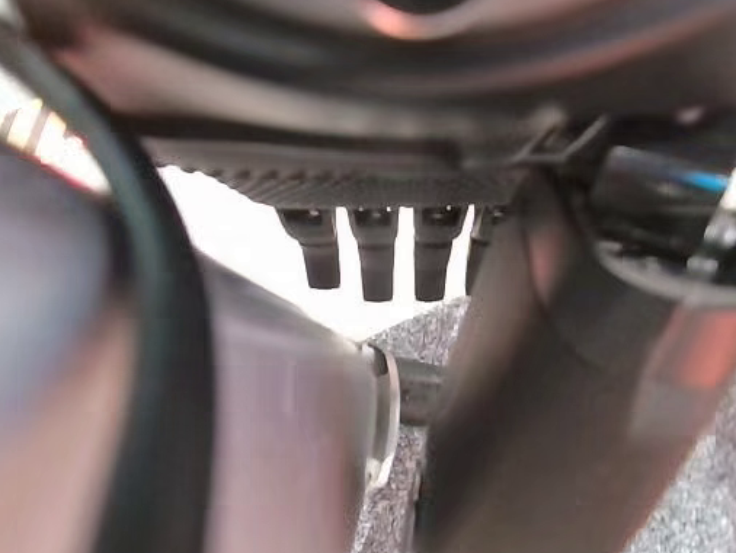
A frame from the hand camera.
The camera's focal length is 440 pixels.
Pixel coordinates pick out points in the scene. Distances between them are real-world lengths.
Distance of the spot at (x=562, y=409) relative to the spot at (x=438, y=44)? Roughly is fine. 5 centimetres.
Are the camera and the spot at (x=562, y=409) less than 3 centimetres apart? No.
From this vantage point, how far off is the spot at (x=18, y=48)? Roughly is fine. 6 centimetres.
